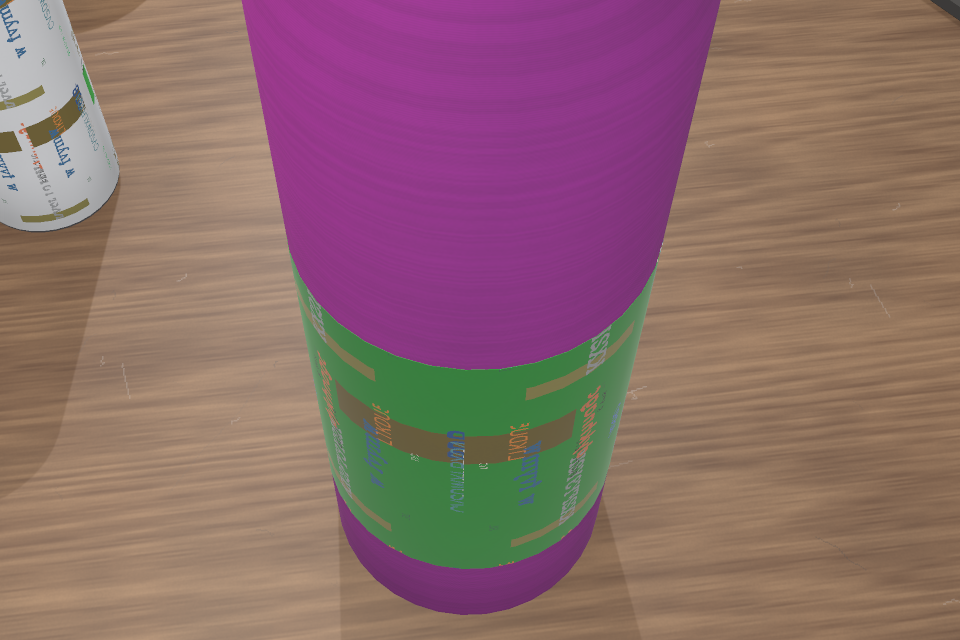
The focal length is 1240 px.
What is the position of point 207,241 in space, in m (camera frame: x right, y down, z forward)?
(-0.104, -0.030, 0.472)

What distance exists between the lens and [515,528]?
0.34 metres

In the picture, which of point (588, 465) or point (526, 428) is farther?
point (588, 465)

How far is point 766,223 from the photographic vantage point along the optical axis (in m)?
0.48

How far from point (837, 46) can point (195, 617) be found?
13.86 inches

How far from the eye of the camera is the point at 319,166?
22.5 cm

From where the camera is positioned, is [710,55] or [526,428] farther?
[710,55]

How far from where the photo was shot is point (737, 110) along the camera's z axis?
51.3 centimetres

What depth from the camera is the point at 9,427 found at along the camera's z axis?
42.8cm

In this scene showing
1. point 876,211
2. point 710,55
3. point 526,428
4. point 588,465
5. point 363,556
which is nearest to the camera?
point 526,428

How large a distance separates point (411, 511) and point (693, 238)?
0.19 meters

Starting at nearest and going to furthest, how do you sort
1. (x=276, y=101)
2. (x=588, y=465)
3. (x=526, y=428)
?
(x=276, y=101)
(x=526, y=428)
(x=588, y=465)

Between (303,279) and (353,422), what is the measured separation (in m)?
0.05

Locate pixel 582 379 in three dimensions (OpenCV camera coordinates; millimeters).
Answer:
(23, 14, 284)

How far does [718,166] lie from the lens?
1.629ft

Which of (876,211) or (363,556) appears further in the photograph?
(876,211)

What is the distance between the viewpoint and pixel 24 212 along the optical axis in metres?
0.46

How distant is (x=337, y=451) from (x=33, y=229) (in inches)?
7.58

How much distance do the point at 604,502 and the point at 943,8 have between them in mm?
285

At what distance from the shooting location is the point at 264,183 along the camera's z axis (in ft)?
1.60

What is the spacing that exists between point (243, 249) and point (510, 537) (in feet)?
0.59

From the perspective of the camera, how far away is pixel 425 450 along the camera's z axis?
300 mm

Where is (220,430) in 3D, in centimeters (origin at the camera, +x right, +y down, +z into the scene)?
(-9.0, 3.8, 42.9)
